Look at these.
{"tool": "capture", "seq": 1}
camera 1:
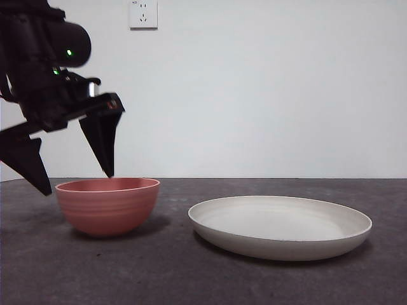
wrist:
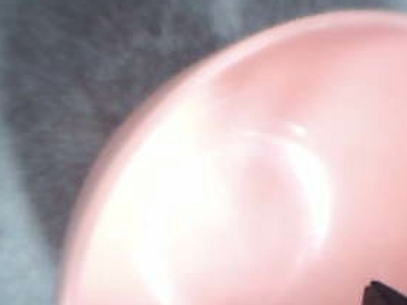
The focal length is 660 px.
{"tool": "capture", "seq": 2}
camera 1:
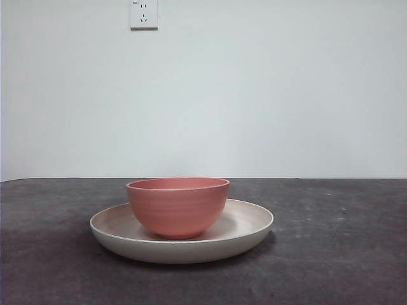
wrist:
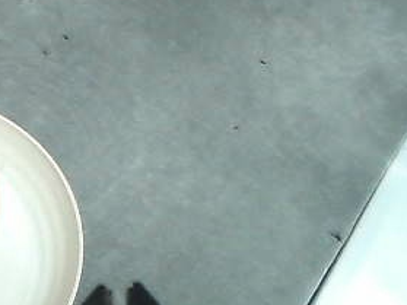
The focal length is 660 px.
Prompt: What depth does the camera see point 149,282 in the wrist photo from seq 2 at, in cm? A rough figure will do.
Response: 41

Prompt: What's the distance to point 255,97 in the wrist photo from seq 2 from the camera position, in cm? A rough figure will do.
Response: 54

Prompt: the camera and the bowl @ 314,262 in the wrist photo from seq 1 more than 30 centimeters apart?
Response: no

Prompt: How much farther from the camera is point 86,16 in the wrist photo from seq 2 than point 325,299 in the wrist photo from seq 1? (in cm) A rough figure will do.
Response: 33

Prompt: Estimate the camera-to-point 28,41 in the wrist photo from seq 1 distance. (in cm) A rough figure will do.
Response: 16

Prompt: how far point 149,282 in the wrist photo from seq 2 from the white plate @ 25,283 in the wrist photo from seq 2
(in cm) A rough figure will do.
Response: 8

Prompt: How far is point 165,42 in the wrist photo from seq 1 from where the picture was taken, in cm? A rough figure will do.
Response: 18

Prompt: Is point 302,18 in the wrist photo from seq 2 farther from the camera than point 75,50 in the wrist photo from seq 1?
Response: yes

